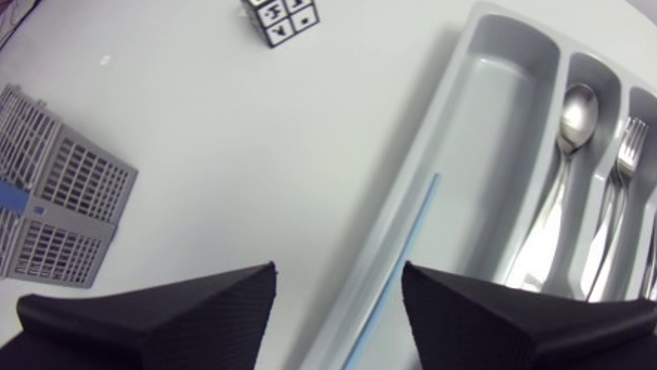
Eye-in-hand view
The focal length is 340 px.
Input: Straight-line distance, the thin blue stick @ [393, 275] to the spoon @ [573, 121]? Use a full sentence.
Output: The spoon @ [573, 121] lies at a distance from the thin blue stick @ [393, 275] of about 19.9 centimetres.
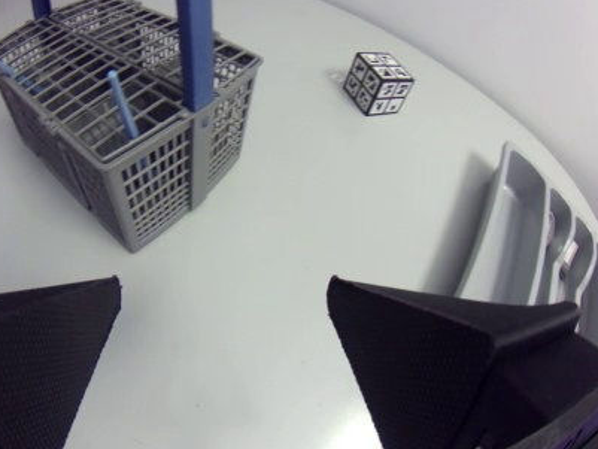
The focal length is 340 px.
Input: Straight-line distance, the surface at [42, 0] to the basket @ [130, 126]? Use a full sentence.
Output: The basket @ [130, 126] lies at a distance from the surface at [42, 0] of about 20.7 centimetres.
